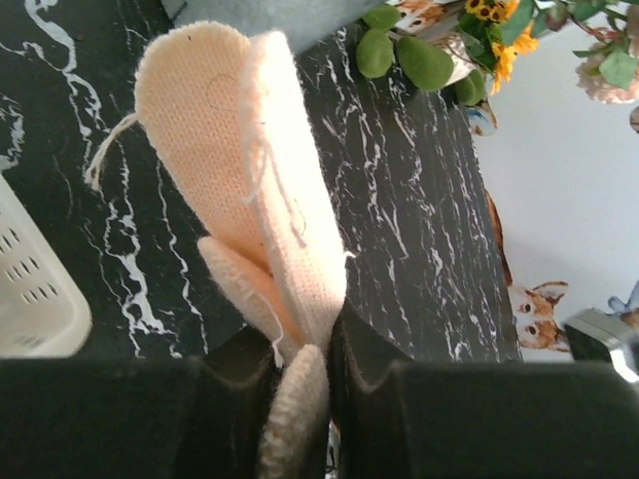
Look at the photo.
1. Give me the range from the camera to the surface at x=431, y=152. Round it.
Approximately 66 centimetres
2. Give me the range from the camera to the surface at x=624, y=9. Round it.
Approximately 35 centimetres
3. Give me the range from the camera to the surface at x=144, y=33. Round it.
Approximately 33 centimetres
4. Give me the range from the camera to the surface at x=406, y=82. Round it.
Approximately 64 centimetres
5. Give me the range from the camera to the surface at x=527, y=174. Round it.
Approximately 82 centimetres
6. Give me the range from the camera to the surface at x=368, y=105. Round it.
Approximately 55 centimetres
